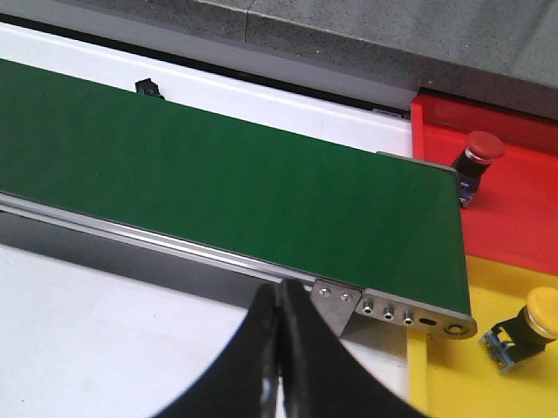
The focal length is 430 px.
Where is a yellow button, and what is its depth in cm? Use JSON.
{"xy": [541, 298], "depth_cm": 30.2}
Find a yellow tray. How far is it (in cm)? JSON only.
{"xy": [456, 380], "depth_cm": 33.1}
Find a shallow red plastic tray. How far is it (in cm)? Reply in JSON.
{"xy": [510, 219], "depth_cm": 45.6}
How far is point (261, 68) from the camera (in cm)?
56.9
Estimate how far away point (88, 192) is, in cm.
32.1
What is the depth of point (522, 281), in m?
0.384
